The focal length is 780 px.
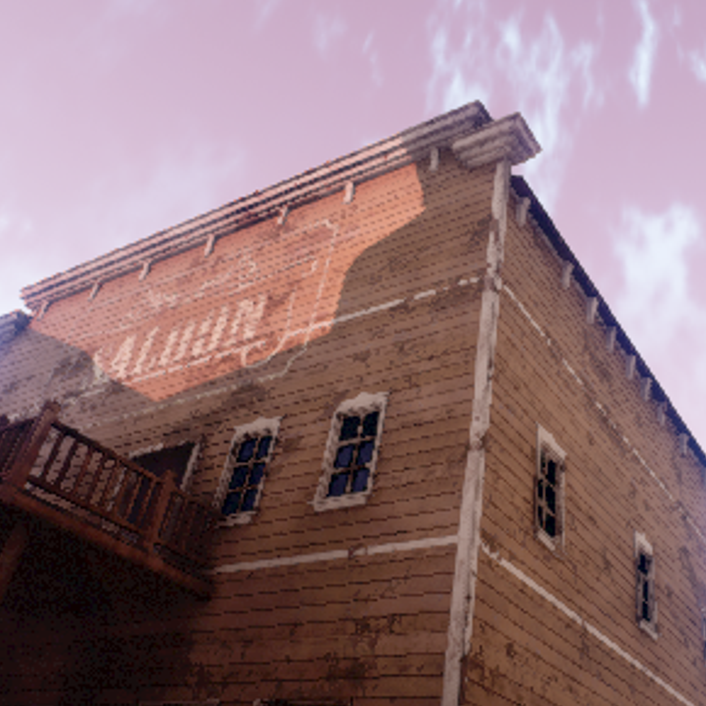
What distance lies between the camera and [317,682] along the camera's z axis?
9280 millimetres

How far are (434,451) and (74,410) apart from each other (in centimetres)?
908

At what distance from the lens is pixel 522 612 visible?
9631 mm

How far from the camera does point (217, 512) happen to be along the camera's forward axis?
11647 mm

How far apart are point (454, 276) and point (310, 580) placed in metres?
4.77

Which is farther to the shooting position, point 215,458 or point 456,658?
point 215,458

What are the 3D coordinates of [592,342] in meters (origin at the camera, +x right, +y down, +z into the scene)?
(4.55, -0.21, 14.13)

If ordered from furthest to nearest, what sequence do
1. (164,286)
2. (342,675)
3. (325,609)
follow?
(164,286) > (325,609) > (342,675)

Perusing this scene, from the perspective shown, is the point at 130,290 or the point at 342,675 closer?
the point at 342,675

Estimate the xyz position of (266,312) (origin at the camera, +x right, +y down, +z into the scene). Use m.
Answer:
(-1.44, -0.74, 14.27)

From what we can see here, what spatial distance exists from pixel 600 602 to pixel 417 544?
404cm

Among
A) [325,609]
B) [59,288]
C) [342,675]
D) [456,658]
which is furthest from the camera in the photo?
[59,288]

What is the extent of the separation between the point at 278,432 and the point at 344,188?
533 cm

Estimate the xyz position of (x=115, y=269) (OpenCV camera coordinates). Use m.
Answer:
(-5.28, -1.97, 18.77)

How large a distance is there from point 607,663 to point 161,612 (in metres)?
6.46

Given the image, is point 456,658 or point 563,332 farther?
point 563,332

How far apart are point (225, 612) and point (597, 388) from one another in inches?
289

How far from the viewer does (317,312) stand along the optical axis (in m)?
13.3

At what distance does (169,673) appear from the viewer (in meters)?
10.8

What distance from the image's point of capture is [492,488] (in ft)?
31.9

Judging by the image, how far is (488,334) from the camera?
34.7ft

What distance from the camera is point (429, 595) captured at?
29.4 feet

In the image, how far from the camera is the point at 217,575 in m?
11.3
